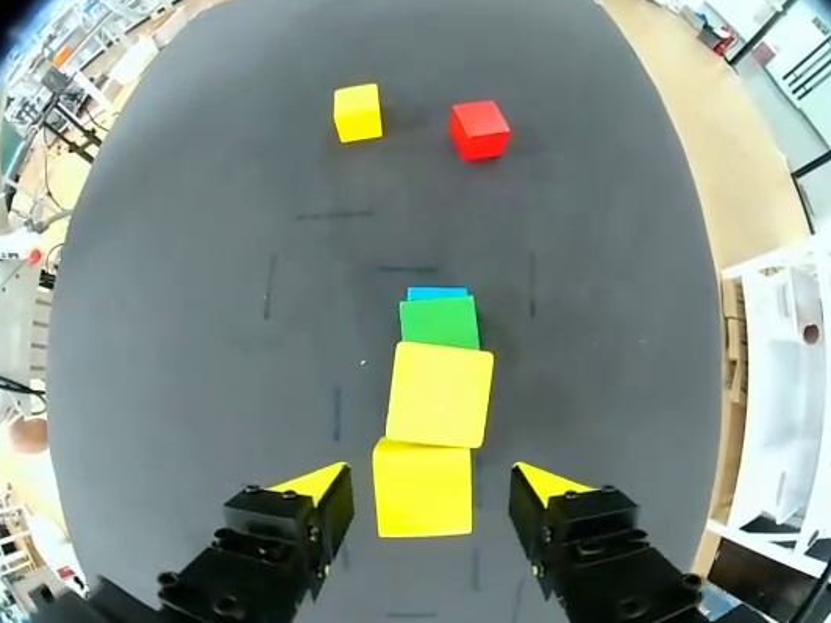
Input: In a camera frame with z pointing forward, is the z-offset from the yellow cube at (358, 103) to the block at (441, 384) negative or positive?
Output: Negative
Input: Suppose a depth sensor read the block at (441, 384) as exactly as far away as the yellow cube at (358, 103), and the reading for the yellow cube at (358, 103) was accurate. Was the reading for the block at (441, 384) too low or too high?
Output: Too high
